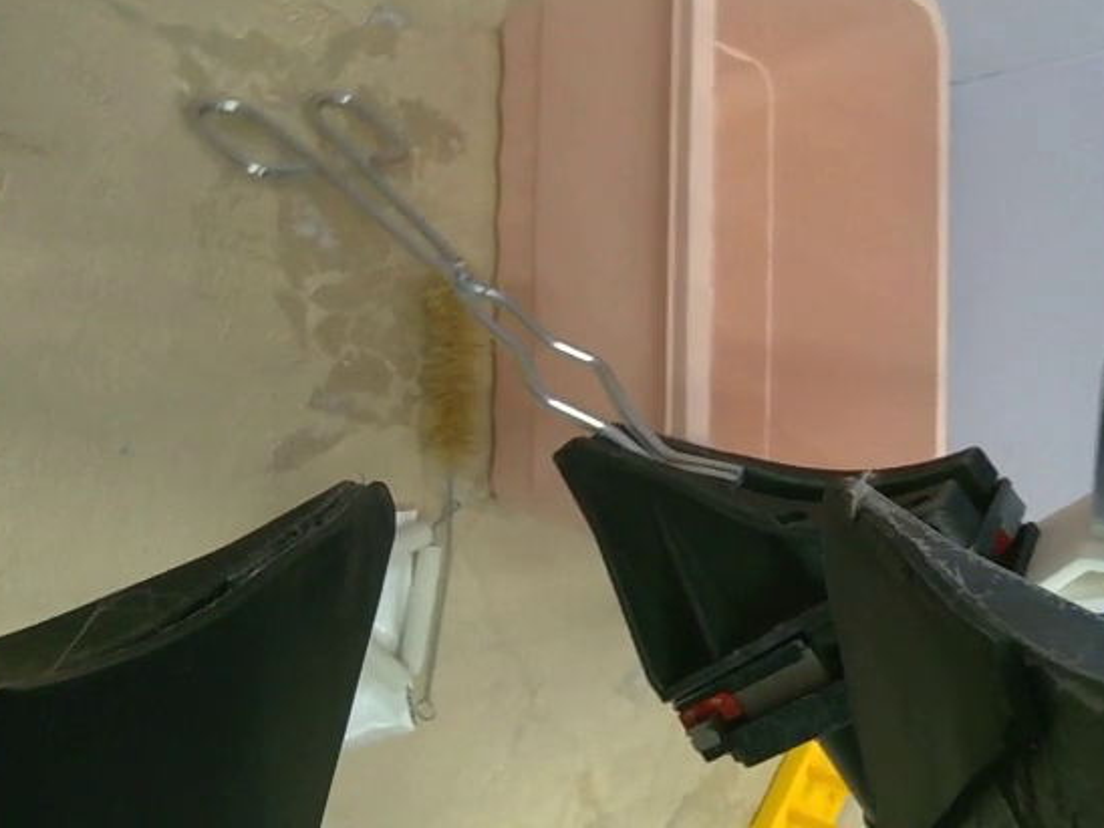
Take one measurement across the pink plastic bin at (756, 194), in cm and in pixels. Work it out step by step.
Physical size ≈ 23.1 cm
Opposite edges: (501, 161), (944, 165)
Apparent size = √((944 - 501)² + (165 - 161)²) = 443 px
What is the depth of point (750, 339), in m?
0.53
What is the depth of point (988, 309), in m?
0.76
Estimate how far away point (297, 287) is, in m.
0.34
